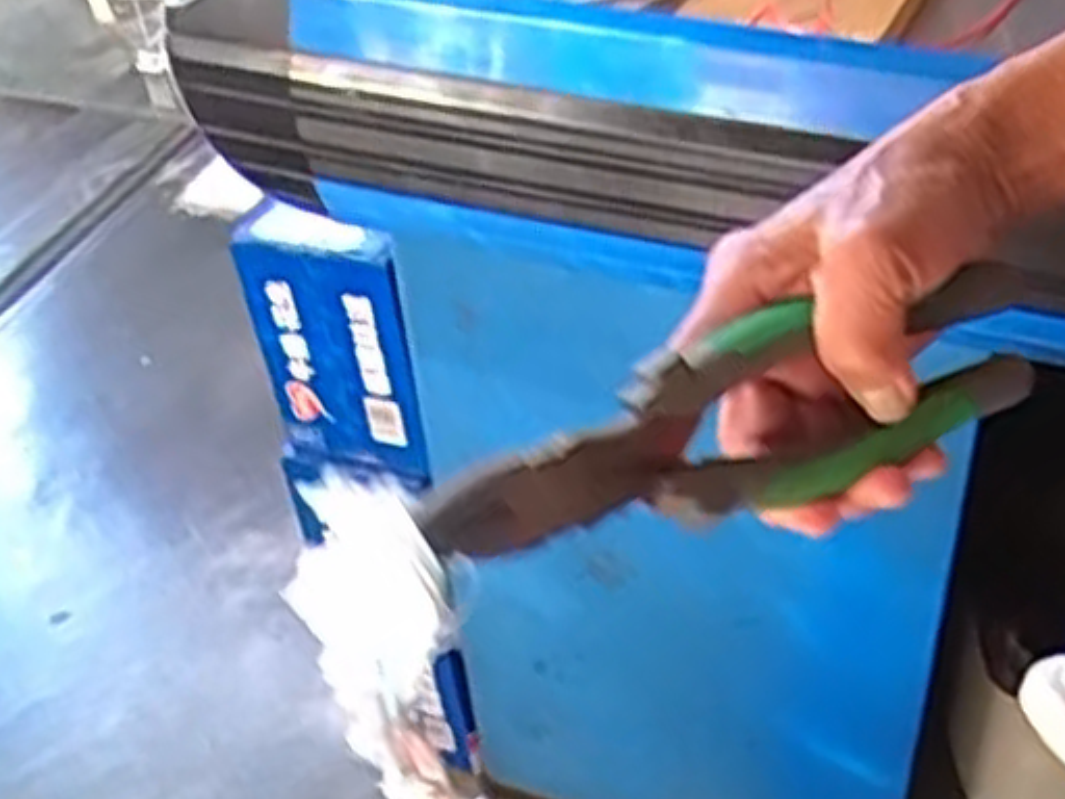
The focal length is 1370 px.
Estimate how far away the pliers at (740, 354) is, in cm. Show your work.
Opposite edges: (417, 502), (1010, 302)
True span across the line of sight ≈ 18.5 cm
Span in pixels = √((1010 - 417)² + (502 - 302)²) = 626 px
Distance from the camera = focal length · true span / span in pixels = 1370 · 18.5 / 626 = 40.5 cm
